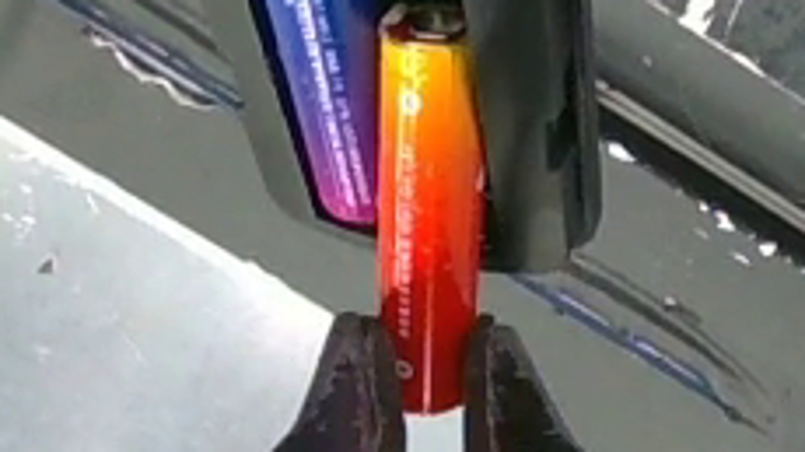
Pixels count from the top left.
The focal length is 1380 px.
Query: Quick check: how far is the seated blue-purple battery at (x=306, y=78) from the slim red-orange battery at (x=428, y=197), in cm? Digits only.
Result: 1.6
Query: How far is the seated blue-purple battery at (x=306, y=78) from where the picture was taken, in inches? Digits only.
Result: 5.0
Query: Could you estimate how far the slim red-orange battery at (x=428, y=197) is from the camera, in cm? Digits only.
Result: 13.1
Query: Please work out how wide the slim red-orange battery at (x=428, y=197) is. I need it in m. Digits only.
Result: 0.010
